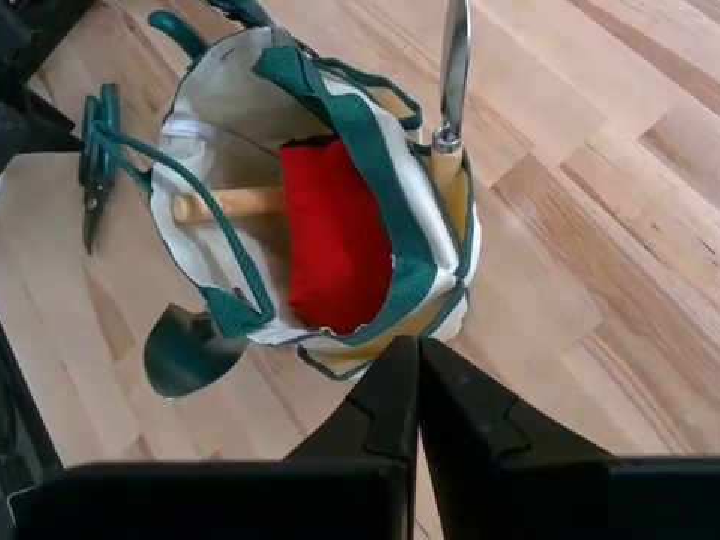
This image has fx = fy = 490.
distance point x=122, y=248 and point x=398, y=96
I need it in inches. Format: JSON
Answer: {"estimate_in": 12.7}
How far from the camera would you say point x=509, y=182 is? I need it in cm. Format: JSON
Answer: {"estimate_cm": 33.9}
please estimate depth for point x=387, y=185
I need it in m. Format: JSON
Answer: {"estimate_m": 0.242}
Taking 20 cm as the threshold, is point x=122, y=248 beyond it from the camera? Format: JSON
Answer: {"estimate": true}
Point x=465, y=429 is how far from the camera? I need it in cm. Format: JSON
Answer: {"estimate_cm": 6.7}
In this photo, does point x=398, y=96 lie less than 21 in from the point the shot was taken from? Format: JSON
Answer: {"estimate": true}
